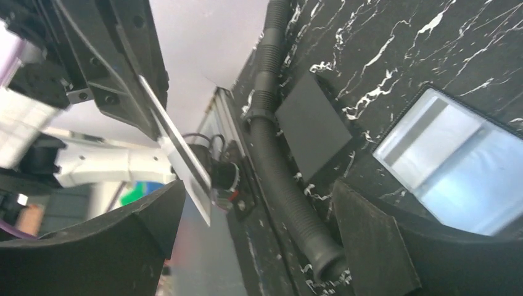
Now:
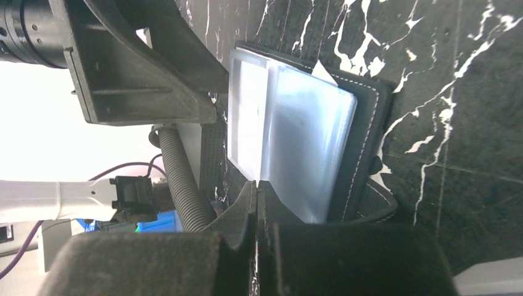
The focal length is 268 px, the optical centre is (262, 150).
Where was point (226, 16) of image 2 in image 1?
[414, 66]
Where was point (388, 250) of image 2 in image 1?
on the gripper
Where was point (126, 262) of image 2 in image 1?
on the gripper
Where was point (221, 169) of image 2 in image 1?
[332, 173]
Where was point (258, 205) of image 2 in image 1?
on the gripper
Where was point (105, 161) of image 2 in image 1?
hidden
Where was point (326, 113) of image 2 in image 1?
out of view
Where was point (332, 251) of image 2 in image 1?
on the gripper
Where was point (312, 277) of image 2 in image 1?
on the gripper
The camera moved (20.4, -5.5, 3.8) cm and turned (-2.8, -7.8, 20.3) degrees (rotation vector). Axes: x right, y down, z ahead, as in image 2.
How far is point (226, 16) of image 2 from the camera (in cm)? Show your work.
Same point in image 1: (414, 66)
Lens distortion: small
With the camera's turn undone = (414, 66) rotated by (2.8, 7.8, -20.3) degrees = (423, -16)
Disparity in x = 423 - 226 = 197 px
Pixels from centre = 423 - 262 = 161 px
Depth = (focal length × move right - pixels from centre × move ahead) / disparity = (268 × 20.4 - 161 × 3.8) / 197 = (5467.2 - 611.8) / 197 = 4855.4 / 197 = 24.6 cm
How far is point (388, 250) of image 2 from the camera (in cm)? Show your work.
Same point in image 1: it moves with the camera, so can't triangulate
Depth by eye ≈ 3.1 cm
